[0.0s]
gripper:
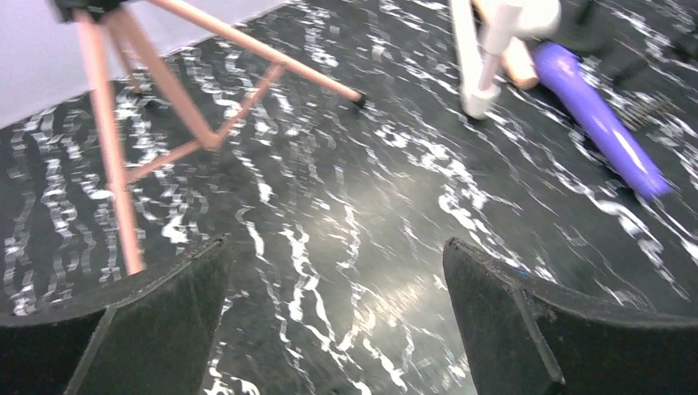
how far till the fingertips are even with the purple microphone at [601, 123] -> about 26.1cm
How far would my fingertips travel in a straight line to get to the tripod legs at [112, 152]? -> about 27.5cm
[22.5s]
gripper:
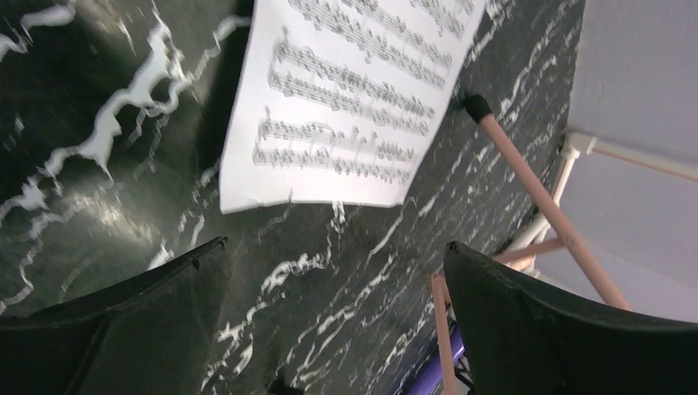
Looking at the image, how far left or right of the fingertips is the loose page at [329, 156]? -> left: 0.7cm
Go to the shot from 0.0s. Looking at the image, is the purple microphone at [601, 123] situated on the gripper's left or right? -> right
